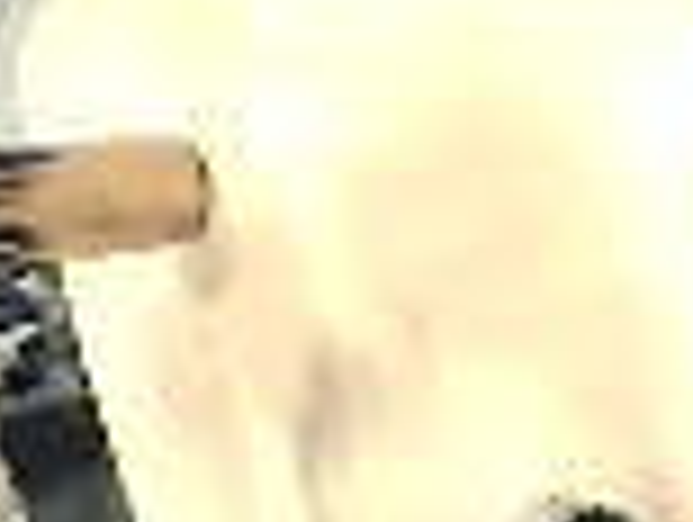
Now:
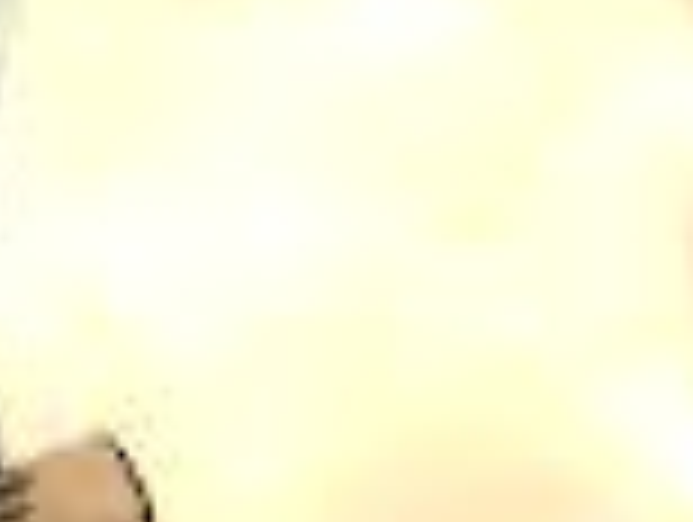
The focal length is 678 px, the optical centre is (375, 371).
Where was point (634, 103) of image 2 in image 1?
out of view
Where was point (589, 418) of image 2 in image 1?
[617, 87]
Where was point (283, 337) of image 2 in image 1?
[403, 39]
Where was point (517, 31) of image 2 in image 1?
out of view
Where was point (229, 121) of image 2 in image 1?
out of view
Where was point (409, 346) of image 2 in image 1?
[505, 43]
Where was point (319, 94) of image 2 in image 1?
out of view
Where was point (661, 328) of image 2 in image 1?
[670, 34]
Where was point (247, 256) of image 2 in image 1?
out of view
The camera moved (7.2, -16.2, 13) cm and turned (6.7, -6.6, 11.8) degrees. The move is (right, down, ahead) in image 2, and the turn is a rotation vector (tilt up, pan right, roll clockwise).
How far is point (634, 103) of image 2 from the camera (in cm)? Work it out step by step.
In image 1: out of view, so can't triangulate
Depth ≈ 18.0 cm
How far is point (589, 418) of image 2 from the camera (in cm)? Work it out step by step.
In image 1: (617, 87)
Lens distortion: too large to triangulate
Depth ≈ 22.2 cm
